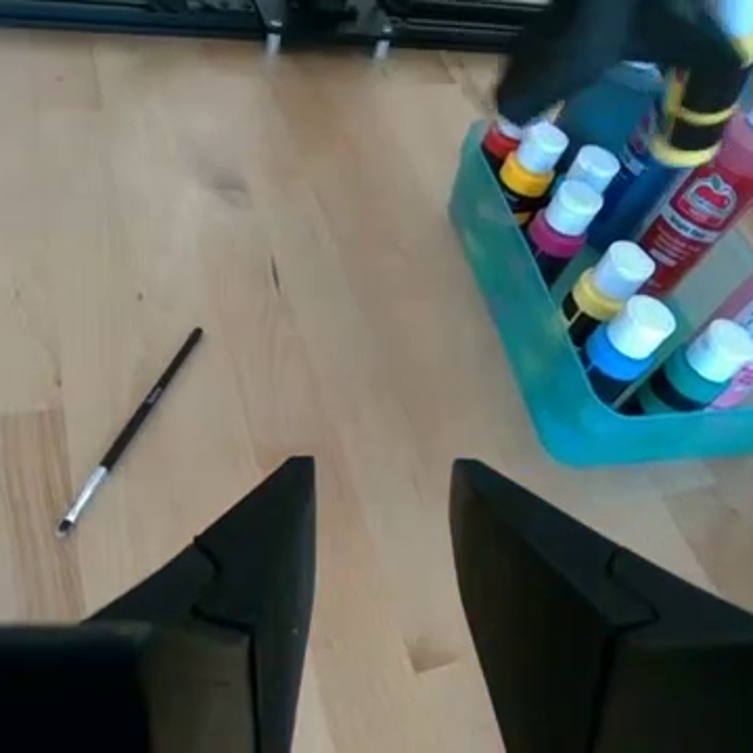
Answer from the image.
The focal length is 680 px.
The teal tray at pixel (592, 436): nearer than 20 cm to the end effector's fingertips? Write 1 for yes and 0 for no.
0
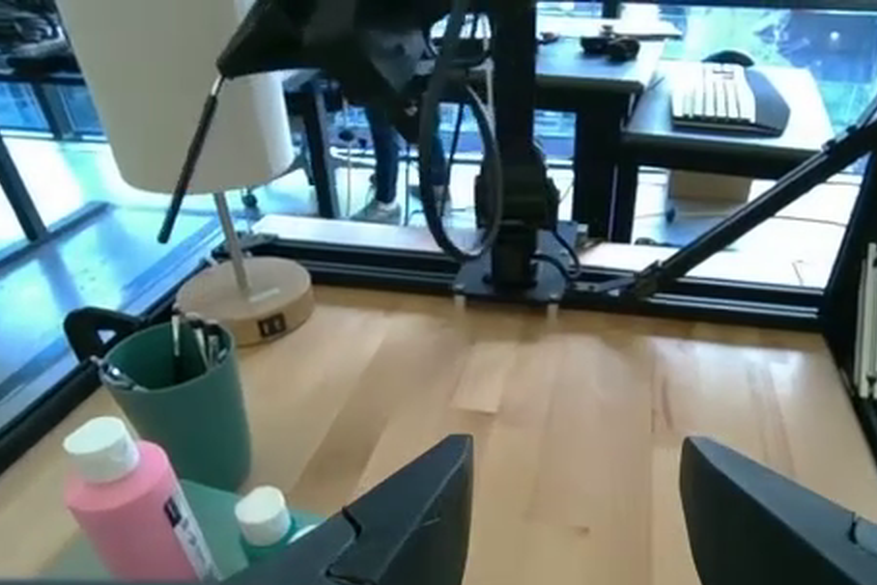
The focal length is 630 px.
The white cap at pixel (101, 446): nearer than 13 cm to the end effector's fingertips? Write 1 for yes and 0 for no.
0
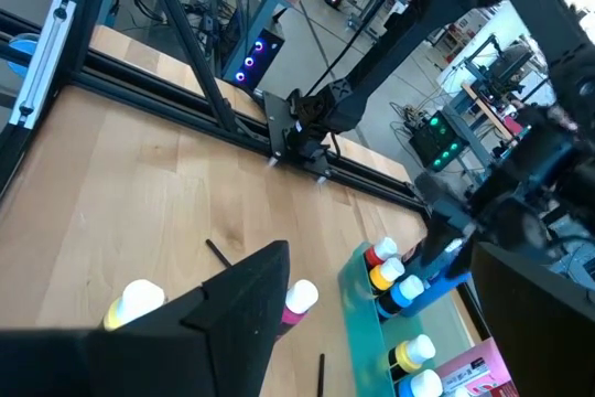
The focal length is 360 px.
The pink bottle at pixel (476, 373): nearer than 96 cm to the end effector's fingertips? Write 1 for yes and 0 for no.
1
